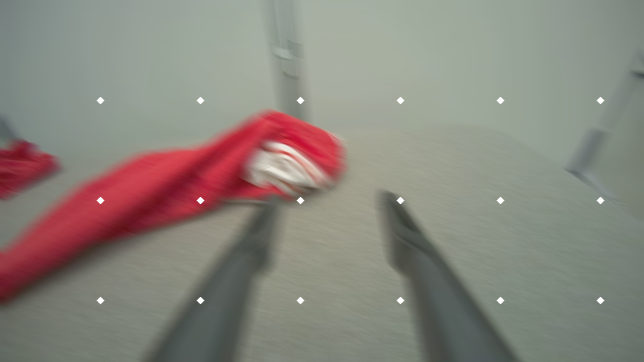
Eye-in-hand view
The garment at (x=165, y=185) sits 24.9 centimetres from the camera.
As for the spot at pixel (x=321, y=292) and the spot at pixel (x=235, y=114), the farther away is the spot at pixel (x=235, y=114).
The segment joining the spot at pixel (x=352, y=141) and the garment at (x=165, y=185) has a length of 27.2 centimetres.
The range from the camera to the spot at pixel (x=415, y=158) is 35.7 centimetres.
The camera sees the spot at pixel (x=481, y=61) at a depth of 65.5 centimetres.
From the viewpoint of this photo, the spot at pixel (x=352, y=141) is 40.8 centimetres away.
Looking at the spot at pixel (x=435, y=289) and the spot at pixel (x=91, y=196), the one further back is the spot at pixel (x=91, y=196).
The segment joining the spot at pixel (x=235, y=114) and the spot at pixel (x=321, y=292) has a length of 64.4 centimetres.
